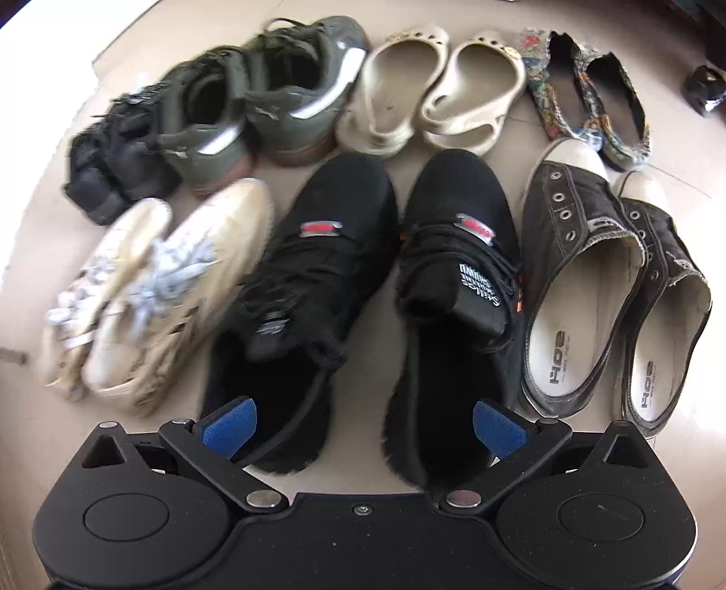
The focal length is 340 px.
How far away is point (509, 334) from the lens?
185 mm

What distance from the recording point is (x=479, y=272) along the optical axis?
0.189 meters

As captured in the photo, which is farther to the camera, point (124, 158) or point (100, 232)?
point (100, 232)

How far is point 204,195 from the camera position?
0.294 m

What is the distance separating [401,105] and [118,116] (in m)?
0.302

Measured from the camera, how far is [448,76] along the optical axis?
0.281m

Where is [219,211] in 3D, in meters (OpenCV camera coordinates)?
(-0.128, -0.094, 0.266)

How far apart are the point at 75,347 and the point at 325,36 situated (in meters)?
0.371

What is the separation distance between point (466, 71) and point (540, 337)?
11.58 inches

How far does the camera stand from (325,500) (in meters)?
0.057

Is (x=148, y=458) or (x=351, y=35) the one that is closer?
(x=148, y=458)

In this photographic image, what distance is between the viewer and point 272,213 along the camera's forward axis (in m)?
0.295

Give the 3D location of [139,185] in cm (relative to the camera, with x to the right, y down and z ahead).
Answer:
(-24.0, -14.1, 27.9)

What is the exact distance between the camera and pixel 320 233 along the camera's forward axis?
0.222 meters

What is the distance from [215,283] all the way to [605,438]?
0.283 meters

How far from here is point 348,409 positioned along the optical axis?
0.268 metres

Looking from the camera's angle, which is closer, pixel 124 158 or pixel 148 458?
pixel 148 458

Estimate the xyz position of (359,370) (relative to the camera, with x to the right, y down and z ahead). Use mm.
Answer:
(-6, 41, 272)

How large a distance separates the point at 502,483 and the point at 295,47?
34.0 cm

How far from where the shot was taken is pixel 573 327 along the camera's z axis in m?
0.227

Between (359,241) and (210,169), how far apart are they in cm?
16.2

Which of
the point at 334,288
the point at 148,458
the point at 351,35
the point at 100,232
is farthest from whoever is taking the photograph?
the point at 100,232

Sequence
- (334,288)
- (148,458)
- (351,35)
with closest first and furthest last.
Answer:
(148,458) < (334,288) < (351,35)
